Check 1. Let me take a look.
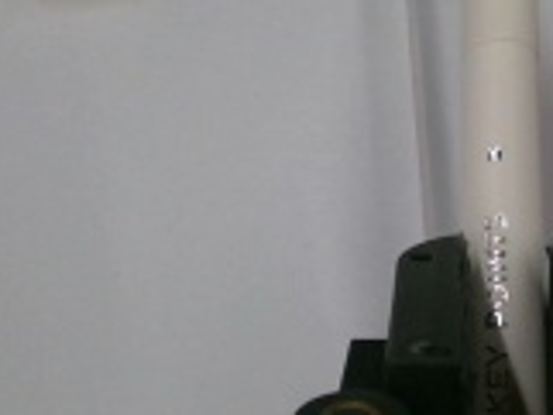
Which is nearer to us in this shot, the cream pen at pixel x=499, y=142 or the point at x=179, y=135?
the cream pen at pixel x=499, y=142

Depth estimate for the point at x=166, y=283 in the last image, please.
15.7 cm

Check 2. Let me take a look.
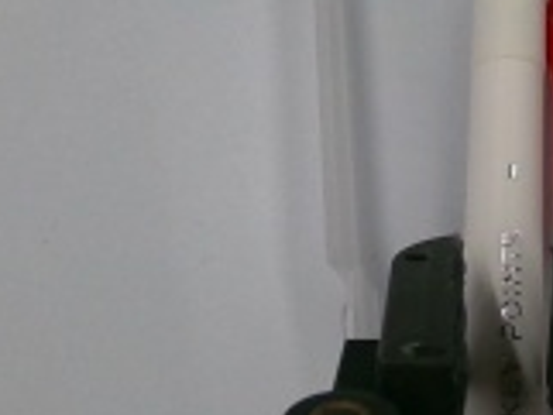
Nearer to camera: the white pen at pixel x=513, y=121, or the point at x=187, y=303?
the white pen at pixel x=513, y=121

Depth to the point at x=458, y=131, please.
13.0 cm

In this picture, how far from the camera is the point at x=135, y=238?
13.7 cm

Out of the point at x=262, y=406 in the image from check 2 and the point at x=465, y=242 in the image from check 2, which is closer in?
the point at x=465, y=242 in the image from check 2

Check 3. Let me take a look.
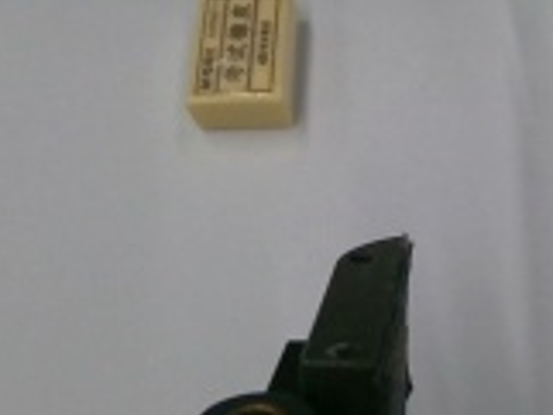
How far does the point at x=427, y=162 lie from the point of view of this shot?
17.2 cm

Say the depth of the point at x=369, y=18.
19.2 cm

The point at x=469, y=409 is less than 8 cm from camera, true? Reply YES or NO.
NO

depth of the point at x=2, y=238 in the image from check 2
14.2 cm

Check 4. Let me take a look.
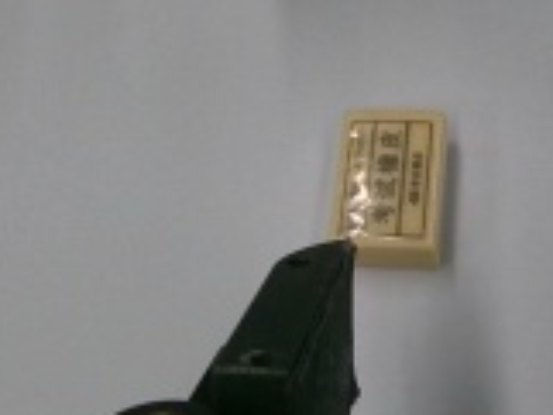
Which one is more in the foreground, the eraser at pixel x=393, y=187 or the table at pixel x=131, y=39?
the eraser

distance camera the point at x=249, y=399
7.1 cm

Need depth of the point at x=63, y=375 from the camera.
17.1 cm

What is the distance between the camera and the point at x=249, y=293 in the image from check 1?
15.3 cm

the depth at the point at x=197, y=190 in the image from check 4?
18.2 cm

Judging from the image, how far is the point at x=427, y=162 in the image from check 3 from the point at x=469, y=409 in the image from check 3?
5.8 cm

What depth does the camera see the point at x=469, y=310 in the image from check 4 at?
15.3 cm

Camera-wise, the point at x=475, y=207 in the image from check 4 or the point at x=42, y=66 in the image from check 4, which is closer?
the point at x=475, y=207 in the image from check 4

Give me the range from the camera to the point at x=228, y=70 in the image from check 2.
14.4 cm

